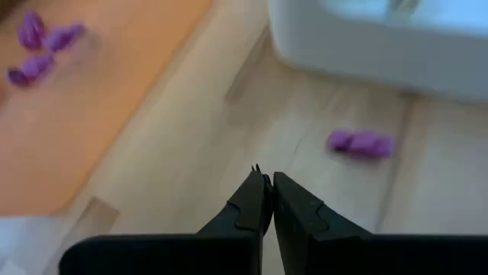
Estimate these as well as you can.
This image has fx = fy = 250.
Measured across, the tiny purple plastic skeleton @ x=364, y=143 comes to 14 millimeters.
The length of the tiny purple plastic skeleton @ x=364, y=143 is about 35 millimeters.
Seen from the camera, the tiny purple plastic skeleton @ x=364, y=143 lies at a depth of 139 millimeters.
